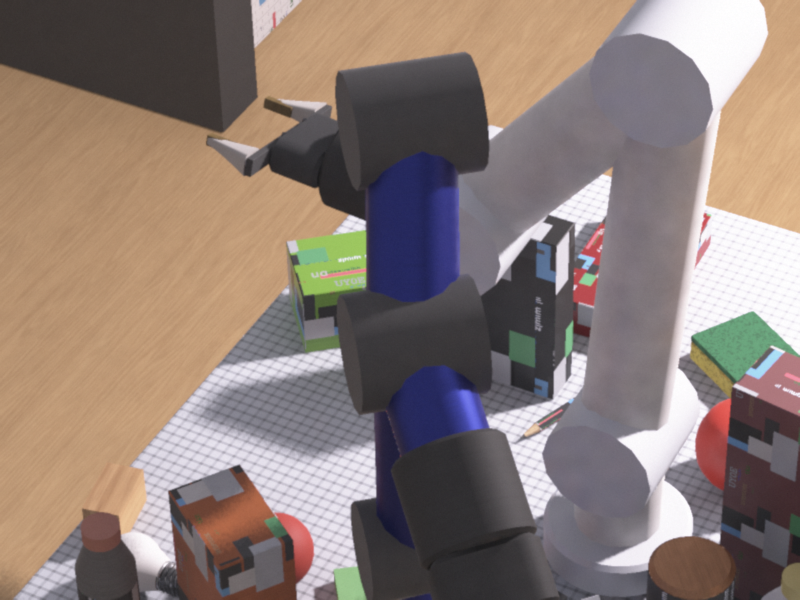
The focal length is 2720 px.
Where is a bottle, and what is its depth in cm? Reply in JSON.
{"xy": [105, 561], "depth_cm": 206.7}
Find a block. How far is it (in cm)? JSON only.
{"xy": [118, 494], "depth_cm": 224.1}
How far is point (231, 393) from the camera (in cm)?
238.6
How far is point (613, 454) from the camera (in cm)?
209.6
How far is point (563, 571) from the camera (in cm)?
219.5
